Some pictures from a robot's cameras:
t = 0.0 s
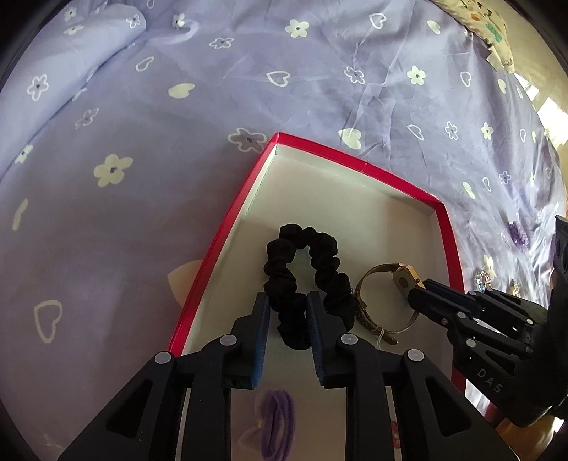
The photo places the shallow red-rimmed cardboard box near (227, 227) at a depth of 14.2 cm.
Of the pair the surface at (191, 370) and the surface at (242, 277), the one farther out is the surface at (242, 277).
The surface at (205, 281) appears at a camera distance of 12.3 cm.
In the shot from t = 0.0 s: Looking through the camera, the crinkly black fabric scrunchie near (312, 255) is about 15.7 cm away.
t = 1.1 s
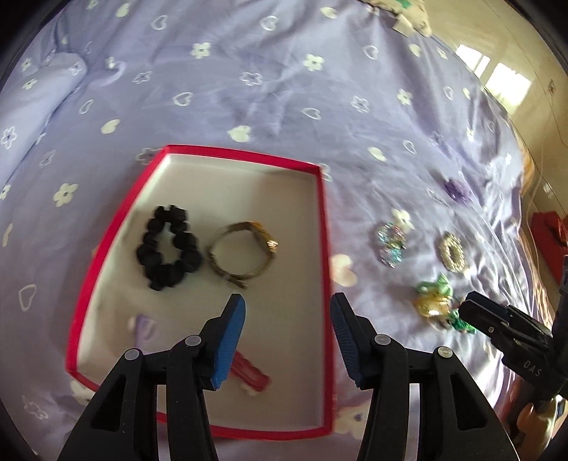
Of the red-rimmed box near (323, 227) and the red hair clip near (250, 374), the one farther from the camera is the red-rimmed box.
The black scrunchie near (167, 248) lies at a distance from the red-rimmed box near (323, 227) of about 15.8 cm.
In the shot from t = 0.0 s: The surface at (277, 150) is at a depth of 21.2 cm.
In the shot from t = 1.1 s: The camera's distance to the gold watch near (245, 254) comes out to 21.1 cm.
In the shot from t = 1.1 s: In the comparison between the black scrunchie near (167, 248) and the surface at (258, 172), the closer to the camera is the black scrunchie near (167, 248).
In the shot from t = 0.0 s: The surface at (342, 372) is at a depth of 6.4 cm.
